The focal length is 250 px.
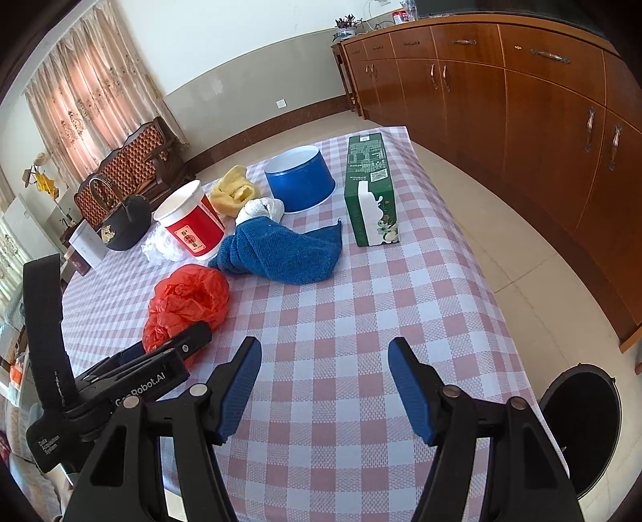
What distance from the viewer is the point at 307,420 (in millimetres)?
131

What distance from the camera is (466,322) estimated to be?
137 millimetres

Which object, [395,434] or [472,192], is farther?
[472,192]

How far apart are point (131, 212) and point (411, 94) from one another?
1.378 metres

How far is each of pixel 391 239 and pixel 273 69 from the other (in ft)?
8.329

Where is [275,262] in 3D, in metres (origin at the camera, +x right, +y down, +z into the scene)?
(-0.037, -0.011, 0.190)

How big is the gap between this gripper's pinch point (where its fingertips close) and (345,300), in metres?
0.056

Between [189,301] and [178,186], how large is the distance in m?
2.223

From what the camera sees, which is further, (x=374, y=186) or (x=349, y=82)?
(x=349, y=82)

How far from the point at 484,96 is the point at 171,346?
1.073m

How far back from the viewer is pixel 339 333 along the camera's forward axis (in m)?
0.165

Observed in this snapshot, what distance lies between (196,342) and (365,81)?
6.576 feet

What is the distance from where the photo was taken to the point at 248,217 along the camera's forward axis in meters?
0.246

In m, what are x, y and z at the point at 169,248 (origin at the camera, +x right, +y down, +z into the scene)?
(-0.207, -0.038, 0.285)

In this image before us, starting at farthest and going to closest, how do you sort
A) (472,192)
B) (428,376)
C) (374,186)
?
(472,192)
(374,186)
(428,376)

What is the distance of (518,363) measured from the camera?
0.129 metres

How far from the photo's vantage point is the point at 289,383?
0.151 meters

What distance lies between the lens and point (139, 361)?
0.104 m

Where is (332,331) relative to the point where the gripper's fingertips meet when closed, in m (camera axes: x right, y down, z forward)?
(0.005, 0.001, 0.037)

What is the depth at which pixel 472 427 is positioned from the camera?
54 mm

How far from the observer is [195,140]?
2.055 meters

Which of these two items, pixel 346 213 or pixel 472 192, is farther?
pixel 472 192

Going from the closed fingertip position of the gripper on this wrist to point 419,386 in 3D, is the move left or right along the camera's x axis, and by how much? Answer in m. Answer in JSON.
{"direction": "right", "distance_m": 0.033}

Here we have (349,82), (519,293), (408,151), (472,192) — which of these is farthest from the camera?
(349,82)

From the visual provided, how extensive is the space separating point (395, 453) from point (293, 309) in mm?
126

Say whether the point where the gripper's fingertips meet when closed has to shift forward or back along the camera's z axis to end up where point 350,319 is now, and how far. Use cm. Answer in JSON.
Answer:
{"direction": "forward", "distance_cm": 3.9}

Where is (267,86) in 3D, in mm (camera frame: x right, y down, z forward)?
(-553, -1859, 1840)
